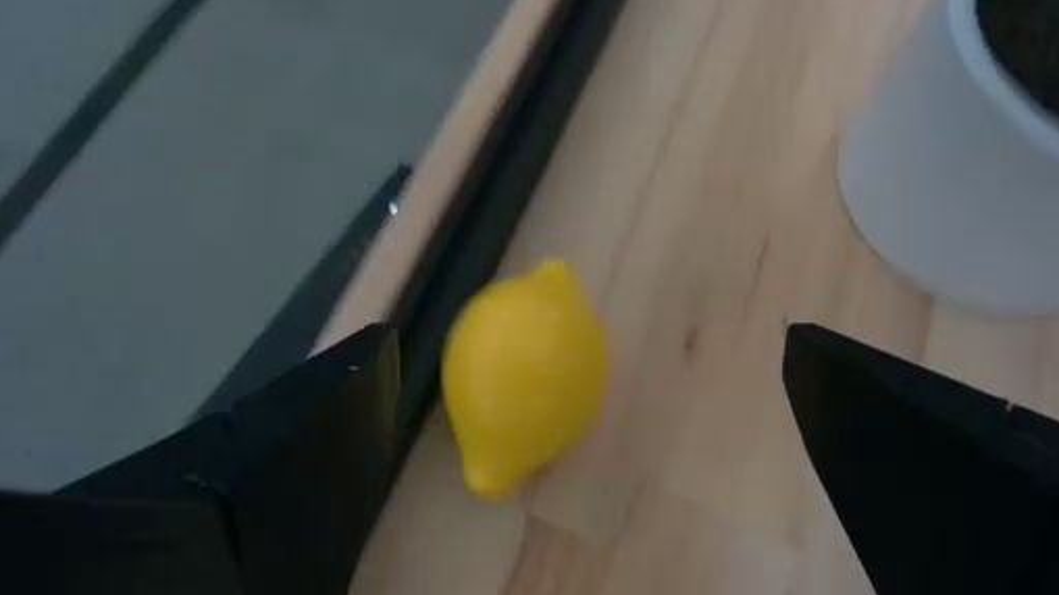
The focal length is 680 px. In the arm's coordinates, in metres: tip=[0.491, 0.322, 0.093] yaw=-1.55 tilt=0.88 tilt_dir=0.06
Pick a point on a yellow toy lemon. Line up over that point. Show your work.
Yellow toy lemon: at (525, 373)
Going straight down, the gripper lands at: (585, 479)
Gap right in the image ≈ -0.016 m
Gap up in the image ≈ 0.019 m
Image right, in the arm's axes = (cos(yaw), sin(yaw)) = (cos(-1.55), sin(-1.55)) = (0.021, -1.000)
Image up, in the arm's axes = (-sin(yaw), cos(yaw)) = (1.000, 0.021)
Move = gap right · image right + gap up · image up = -0.016 · (0.021, -1.000) + 0.019 · (1.000, 0.021) = (0.019, 0.016) m
Target = tip + move = (0.491, 0.322) + (0.019, 0.016) = (0.510, 0.338) m
Length of the move = √(0.019² + 0.016²) = 0.025 m
Already lined up (within 0.02 m)? 0.025 ≥ 0.02, so no
